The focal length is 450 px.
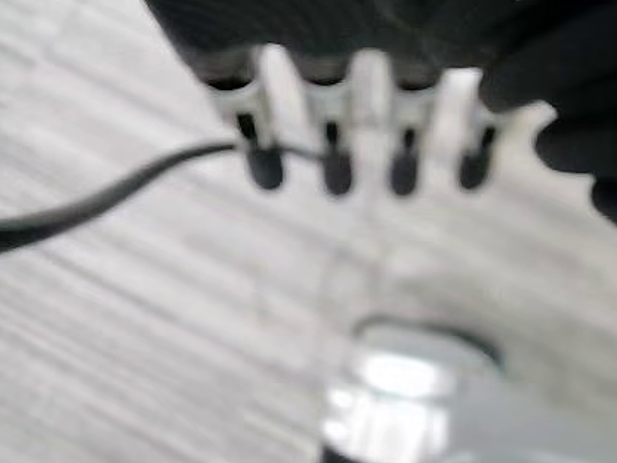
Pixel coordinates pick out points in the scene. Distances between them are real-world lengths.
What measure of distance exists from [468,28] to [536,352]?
54.4 cm

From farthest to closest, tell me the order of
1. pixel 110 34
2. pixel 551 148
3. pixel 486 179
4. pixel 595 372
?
pixel 110 34 > pixel 595 372 > pixel 486 179 > pixel 551 148

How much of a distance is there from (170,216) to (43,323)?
196 mm

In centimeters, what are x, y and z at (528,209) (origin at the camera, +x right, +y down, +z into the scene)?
(28.4, -2.9, 55.9)

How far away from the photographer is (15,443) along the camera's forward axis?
1.750 ft

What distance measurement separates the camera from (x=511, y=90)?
66 millimetres

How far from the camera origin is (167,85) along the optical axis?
2.055 ft

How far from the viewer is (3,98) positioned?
0.639 meters

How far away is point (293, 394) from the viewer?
0.525 metres

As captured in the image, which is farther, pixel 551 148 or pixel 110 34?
pixel 110 34

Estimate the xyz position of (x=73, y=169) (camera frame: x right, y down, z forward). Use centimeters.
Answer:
(-29.3, -7.5, 60.9)

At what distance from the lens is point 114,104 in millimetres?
626

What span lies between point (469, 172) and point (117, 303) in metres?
0.505

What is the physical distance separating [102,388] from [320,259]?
30.0 centimetres

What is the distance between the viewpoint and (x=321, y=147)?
0.152m

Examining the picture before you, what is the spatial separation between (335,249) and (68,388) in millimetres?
357

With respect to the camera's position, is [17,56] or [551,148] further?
[17,56]

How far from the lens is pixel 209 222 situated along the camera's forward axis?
589 millimetres

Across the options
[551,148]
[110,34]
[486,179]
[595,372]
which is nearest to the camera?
[551,148]

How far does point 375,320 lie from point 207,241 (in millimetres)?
232

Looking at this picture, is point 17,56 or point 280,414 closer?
point 280,414

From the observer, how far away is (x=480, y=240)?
0.554m

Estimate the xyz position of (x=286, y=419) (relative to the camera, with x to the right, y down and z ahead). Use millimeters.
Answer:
(-26, 223, 517)
